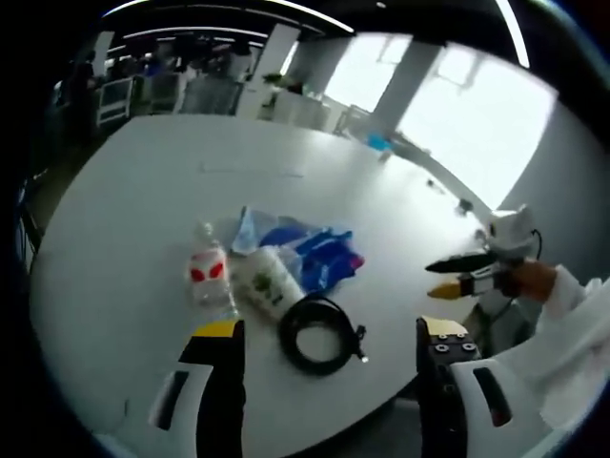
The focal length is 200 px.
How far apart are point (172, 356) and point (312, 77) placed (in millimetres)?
5381

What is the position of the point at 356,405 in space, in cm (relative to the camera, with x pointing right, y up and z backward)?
(4.3, -22.7, -19.6)

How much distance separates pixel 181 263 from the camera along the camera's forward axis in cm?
24.8

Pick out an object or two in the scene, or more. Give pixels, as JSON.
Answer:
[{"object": "white sleeve", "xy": [563, 335]}]

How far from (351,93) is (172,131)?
356.4 centimetres

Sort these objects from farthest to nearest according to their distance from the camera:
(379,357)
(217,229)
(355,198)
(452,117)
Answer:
(452,117) → (355,198) → (217,229) → (379,357)

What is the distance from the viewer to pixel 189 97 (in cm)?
93.0

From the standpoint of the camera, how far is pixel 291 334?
24.0 centimetres

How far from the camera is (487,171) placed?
1604 millimetres

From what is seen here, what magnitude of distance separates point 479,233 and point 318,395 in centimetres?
130.4

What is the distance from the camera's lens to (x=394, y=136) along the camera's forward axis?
2.502 m

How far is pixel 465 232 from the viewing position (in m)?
0.914

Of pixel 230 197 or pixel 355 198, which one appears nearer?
pixel 230 197

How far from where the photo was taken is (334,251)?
1.142 ft

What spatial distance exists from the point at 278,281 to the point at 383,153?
1214 millimetres

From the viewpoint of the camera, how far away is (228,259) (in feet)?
0.960

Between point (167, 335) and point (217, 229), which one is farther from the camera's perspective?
point (217, 229)

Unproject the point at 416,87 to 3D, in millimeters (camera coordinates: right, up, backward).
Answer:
(1275, 2049, -2040)
